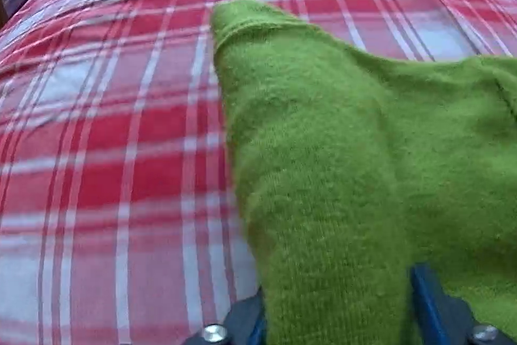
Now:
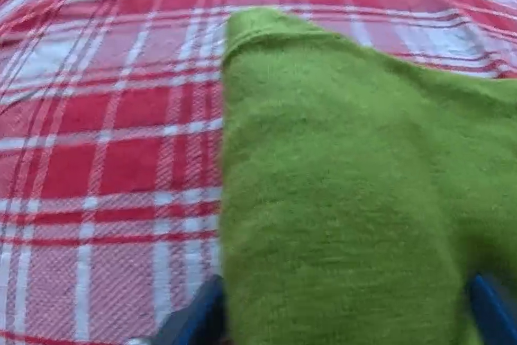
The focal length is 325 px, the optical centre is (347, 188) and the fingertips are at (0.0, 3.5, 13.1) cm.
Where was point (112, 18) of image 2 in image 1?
[125, 39]
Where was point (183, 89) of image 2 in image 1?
[198, 105]
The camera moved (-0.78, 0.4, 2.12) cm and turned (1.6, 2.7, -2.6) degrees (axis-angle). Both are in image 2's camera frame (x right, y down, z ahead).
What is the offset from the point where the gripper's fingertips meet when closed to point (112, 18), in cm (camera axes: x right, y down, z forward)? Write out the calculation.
Match in image 1: (125, 39)
Lens distortion: too large to triangulate
Depth ≈ 17.9 cm
Right of the camera ≈ -18.4 cm
Down from the camera ≈ -13.4 cm
Offset = (right, down, depth) - fingertips = (-18.4, -13.4, 17.9) - (0.0, 3.5, 13.1) = (-18.4, -16.9, 4.8) cm
If I closed now, would that point be between the fingertips? no
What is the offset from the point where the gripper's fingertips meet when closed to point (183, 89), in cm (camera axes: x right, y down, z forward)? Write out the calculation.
Match in image 1: (198, 105)
Lens distortion: too large to triangulate
Depth ≈ 16.1 cm
Right of the camera ≈ -9.2 cm
Down from the camera ≈ -5.6 cm
Offset = (right, down, depth) - fingertips = (-9.2, -5.6, 16.1) - (0.0, 3.5, 13.1) = (-9.2, -9.1, 3.0) cm
If I closed now, would that point be between the fingertips? no
